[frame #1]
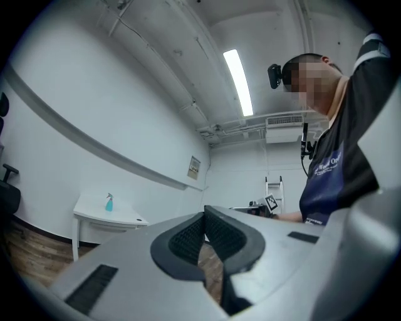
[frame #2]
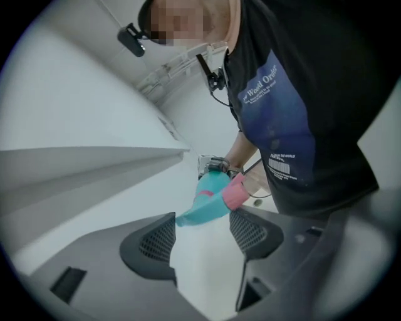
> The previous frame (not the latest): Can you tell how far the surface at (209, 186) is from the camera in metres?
2.68 metres.
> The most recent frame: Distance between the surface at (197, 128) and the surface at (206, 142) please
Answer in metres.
0.43 metres.
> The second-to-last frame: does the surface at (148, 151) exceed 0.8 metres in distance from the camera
Yep.
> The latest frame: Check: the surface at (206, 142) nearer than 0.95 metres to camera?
Nope.
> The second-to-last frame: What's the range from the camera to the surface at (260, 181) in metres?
2.10 metres.
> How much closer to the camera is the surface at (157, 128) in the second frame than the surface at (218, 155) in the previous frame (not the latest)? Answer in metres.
2.03 metres.
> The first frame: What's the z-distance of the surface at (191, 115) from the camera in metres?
2.27 metres.
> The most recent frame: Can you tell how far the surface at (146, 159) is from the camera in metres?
0.71 metres.
